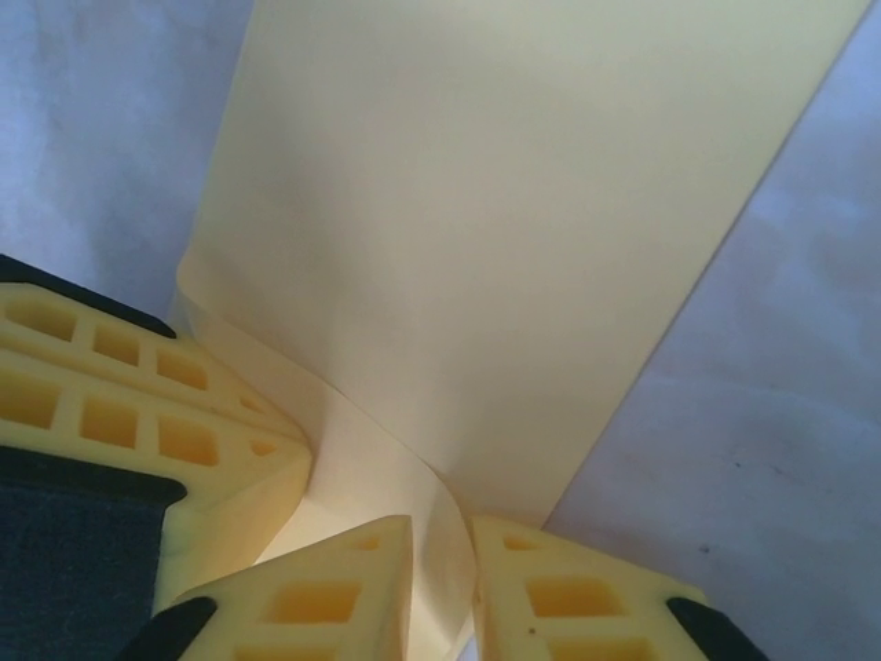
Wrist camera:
**Work out how much the end effector should move sideways and vertically to point at the paper at (470,203). Roughly is fine.**
Right 0 centimetres, up 5 centimetres.

**How much approach distance remains between the fingertips and the paper at (470,203)? Roughly is fine.**
2 centimetres.

